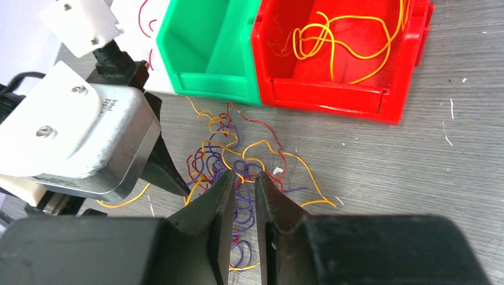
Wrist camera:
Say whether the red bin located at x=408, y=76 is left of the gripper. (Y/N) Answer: N
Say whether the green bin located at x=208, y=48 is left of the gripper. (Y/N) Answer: Y
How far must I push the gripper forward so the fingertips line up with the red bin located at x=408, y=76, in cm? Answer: Estimated 6.1 centimetres.
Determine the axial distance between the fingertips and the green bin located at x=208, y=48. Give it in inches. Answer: It's 8.8 inches.
